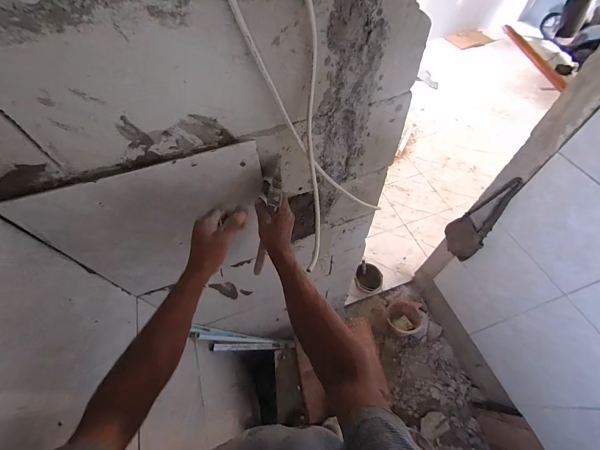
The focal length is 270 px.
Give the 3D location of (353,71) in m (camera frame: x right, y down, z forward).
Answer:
(0.085, -0.244, 0.426)

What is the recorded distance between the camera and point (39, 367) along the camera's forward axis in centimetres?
40.1

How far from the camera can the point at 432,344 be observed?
2060 mm

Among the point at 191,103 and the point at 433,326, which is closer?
the point at 191,103

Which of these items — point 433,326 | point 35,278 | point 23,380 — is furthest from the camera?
point 433,326

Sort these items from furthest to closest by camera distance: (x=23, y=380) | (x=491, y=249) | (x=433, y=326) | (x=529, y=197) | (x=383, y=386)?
1. (x=433, y=326)
2. (x=491, y=249)
3. (x=383, y=386)
4. (x=529, y=197)
5. (x=23, y=380)

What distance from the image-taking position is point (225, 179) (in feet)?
1.629

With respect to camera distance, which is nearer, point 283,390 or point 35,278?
point 35,278

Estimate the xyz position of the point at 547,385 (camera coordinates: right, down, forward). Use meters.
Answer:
(1.236, 0.803, 1.335)

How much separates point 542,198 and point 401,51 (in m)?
1.016

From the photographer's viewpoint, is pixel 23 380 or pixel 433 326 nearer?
pixel 23 380

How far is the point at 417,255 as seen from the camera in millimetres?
2406

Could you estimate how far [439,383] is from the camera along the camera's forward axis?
6.498ft

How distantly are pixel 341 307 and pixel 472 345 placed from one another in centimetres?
96.6

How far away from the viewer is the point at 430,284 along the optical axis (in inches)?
80.66

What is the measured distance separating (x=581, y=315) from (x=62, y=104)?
1646 millimetres

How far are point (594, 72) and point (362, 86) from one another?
86.8 cm

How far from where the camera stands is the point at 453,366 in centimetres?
198.9

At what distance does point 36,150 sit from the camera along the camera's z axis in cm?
37.0

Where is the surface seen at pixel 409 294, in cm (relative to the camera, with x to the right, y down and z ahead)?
(91.8, 58.5, 223.5)

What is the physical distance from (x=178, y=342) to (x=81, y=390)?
0.206m

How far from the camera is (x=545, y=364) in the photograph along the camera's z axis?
1.279 metres

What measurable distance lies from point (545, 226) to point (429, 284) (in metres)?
1.084
